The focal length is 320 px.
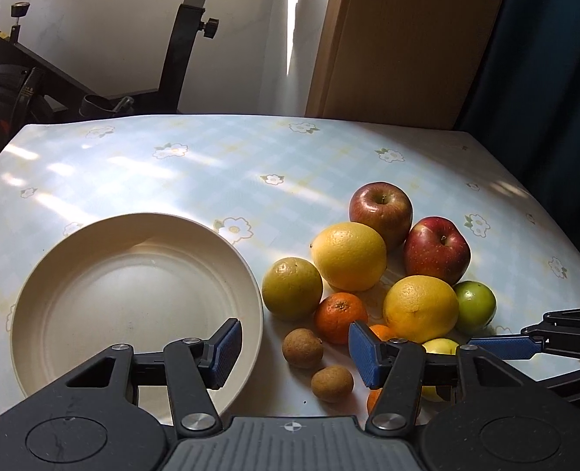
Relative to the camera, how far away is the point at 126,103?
22.06 inches

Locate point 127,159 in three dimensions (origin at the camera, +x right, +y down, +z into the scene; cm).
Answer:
(-20.4, -9.7, 36.3)

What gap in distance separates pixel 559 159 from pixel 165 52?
111.1 centimetres

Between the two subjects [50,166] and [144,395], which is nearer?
[144,395]

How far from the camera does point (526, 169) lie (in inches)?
20.59

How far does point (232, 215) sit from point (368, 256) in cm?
14.3

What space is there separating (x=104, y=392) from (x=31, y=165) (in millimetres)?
437

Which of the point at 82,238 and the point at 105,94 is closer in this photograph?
the point at 82,238

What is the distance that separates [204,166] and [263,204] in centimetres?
9.4

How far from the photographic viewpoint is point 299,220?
32.7 centimetres

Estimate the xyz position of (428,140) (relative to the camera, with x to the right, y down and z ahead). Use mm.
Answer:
(245, -172, 525)

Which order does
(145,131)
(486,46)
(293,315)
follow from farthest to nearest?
(486,46)
(145,131)
(293,315)

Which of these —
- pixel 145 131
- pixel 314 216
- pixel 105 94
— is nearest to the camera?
pixel 314 216

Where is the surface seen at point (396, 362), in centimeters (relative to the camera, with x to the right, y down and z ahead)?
(3.1, 3.7, 8.7)

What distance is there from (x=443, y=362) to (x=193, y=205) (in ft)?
0.93

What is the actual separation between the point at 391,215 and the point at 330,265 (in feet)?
0.24

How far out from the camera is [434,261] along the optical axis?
249 millimetres

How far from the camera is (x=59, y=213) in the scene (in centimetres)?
28.4

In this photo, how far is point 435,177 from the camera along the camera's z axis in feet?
1.43

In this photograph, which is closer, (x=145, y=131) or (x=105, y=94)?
(x=145, y=131)

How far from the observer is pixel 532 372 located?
228mm

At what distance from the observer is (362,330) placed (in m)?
0.13

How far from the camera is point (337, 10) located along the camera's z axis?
41.6 centimetres
